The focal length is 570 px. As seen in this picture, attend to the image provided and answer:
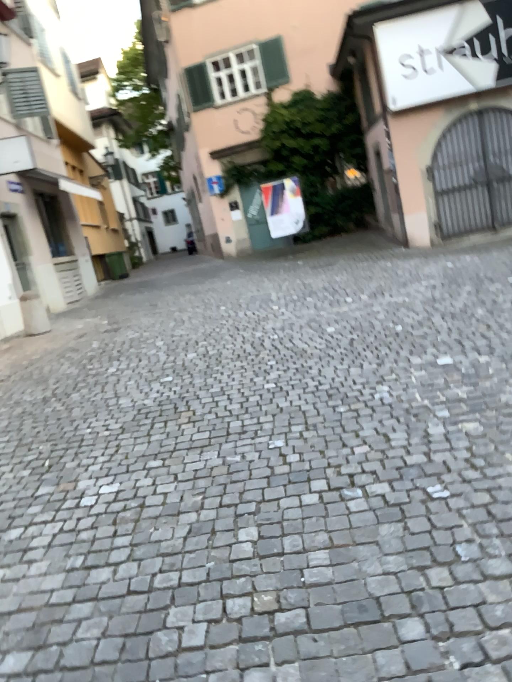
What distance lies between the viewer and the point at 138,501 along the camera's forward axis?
2959mm

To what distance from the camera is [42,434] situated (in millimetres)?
4246

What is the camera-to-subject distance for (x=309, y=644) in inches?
71.2

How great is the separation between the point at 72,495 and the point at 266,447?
3.66ft

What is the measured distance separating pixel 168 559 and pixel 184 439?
51.9 inches

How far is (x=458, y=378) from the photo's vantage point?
389 cm

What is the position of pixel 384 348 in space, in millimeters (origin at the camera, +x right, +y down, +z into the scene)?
(1094, 131, 4859)

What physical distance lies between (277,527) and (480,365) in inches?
90.1

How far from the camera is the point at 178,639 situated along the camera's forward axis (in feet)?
6.36

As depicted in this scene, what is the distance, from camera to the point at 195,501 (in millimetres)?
2855

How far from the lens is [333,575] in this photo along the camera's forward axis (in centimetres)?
211

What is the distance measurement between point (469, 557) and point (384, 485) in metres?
0.63

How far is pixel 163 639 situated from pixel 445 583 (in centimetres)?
98

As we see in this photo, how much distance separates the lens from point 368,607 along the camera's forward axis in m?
1.92

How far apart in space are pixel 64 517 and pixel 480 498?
6.58 ft

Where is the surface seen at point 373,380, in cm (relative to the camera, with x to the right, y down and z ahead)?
(86, 34, 414)

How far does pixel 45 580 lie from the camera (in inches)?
94.7

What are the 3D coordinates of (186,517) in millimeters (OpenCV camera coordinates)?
(-322, 867, 2715)
